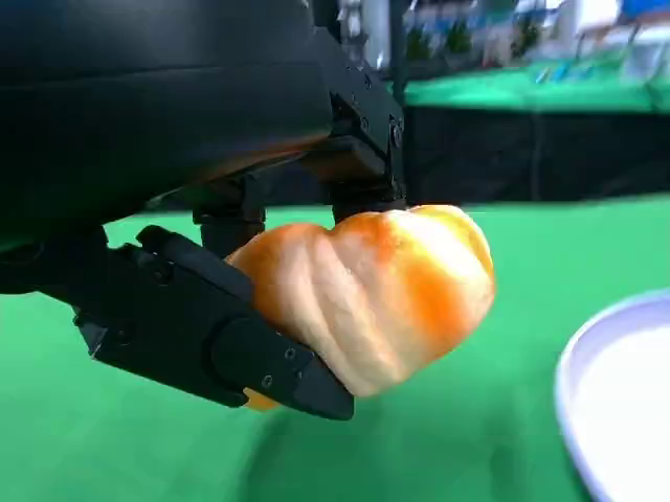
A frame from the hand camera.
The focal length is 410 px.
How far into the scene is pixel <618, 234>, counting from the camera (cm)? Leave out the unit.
35.7
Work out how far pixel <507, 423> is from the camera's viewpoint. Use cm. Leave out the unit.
18.9
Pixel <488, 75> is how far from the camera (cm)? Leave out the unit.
90.8
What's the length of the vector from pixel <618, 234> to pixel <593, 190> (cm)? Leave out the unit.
40.6
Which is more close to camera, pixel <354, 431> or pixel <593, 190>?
pixel <354, 431>
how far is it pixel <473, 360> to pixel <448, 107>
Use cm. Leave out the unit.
57.3
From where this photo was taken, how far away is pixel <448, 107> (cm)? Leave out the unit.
70.2
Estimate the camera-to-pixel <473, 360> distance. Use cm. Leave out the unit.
23.3
